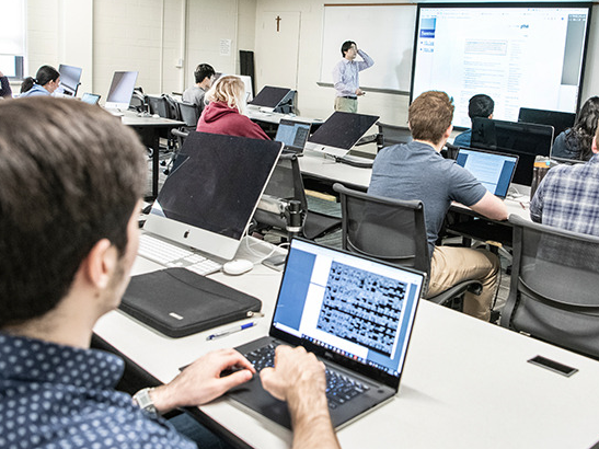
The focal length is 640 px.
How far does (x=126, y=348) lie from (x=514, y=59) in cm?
752

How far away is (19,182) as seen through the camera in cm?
62

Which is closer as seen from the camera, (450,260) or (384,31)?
(450,260)

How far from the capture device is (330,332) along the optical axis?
1.32 metres

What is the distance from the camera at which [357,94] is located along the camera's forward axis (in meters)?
9.18

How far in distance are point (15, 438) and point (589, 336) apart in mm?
1995

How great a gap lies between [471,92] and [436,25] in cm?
105

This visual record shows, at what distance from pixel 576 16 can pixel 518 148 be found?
4.61m

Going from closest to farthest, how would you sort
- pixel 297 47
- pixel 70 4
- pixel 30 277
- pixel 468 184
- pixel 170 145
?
pixel 30 277, pixel 468 184, pixel 170 145, pixel 70 4, pixel 297 47

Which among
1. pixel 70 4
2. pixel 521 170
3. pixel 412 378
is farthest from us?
pixel 70 4

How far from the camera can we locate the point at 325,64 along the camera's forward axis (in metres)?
10.2

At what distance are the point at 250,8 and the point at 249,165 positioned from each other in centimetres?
1003

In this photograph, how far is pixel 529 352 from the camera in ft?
4.78

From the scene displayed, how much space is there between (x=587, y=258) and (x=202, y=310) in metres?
1.29

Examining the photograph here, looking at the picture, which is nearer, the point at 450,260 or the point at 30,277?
the point at 30,277

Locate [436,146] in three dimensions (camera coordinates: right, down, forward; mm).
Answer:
(609, -348, 2838)

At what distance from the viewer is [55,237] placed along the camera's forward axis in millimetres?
644

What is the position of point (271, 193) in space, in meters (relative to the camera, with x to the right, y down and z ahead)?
(-0.15, -0.17, 3.48)

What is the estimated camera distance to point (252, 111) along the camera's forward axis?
7.85 meters

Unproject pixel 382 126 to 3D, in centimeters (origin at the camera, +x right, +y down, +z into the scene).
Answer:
(63, -74, 484)

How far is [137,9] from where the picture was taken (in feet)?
32.0

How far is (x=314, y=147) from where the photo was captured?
185 inches
